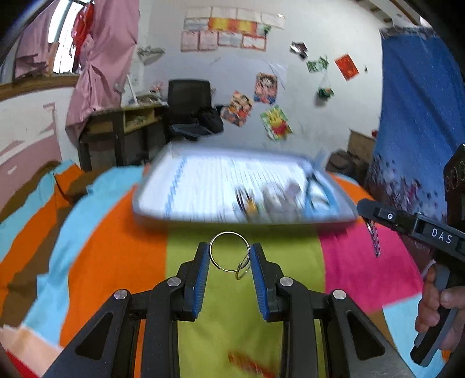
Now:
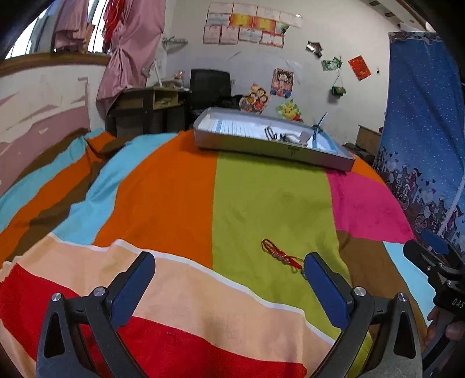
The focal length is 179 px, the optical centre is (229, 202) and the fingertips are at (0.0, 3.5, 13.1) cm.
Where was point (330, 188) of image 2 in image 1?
[325, 265]
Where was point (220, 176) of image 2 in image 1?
[169, 276]
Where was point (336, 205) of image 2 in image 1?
[330, 287]
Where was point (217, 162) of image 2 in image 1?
[167, 252]
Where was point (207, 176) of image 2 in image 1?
[154, 279]
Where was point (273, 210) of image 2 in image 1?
[245, 316]
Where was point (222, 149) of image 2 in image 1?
[174, 227]
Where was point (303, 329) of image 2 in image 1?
out of view
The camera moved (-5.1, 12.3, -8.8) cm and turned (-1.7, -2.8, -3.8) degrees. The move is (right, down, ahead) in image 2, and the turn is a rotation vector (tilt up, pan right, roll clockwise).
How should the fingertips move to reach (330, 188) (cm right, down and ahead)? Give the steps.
In image 1: (325, 265)
Lens distortion: too large to triangulate
Depth: about 30.6 cm
Right of the camera: about 19.5 cm
Down from the camera: about -2.7 cm
Offset = (right, down, depth) - fingertips = (19.5, -2.7, 30.6) - (0.0, 3.5, 13.1) = (19.5, -6.2, 17.5) cm
If I closed now, would that point be between the fingertips? no
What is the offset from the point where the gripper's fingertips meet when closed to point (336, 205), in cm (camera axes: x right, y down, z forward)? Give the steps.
In image 1: (330, 287)
Lens distortion: too large to triangulate
Depth: about 29.2 cm
Right of the camera: about 19.8 cm
Down from the camera: about 0.7 cm
Offset = (right, down, depth) - fingertips = (19.8, 0.7, 29.2) - (0.0, 3.5, 13.1) = (19.8, -2.8, 16.1) cm
If I closed now, would that point be between the fingertips? no
